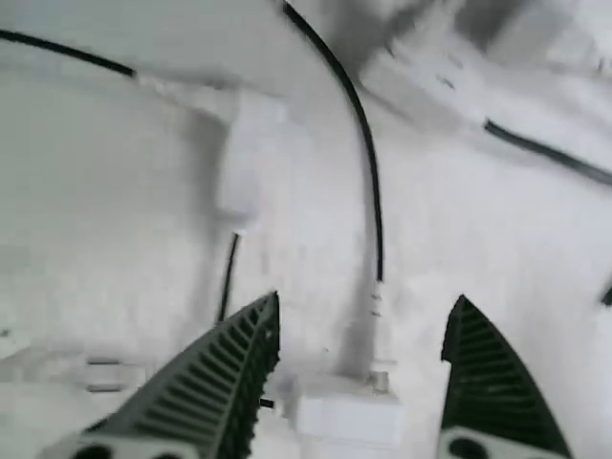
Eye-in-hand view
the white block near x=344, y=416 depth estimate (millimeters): 196
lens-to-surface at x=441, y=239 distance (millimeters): 202
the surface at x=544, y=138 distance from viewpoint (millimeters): 202
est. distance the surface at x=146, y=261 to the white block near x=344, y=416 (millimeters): 112
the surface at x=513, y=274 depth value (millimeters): 210
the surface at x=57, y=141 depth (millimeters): 180
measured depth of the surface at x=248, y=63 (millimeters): 183
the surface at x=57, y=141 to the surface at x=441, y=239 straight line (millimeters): 172
